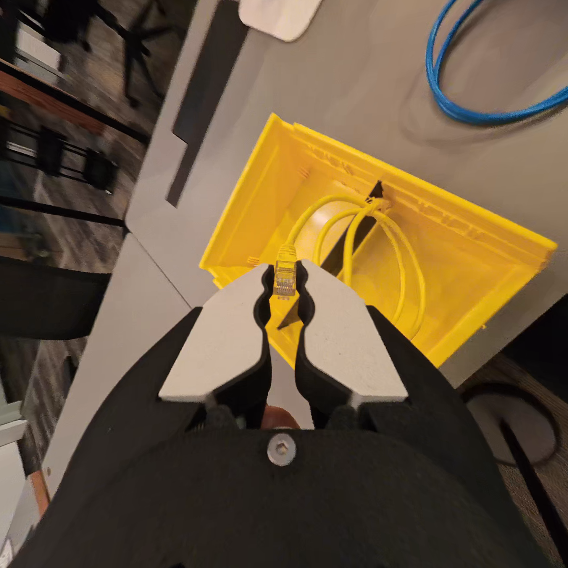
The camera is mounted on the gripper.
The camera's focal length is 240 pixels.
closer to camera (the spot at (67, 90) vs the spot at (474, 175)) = spot at (474, 175)
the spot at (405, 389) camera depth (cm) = 6.4
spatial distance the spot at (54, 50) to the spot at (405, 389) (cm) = 428.6
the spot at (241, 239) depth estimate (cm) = 35.0
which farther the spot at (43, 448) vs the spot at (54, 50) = spot at (43, 448)
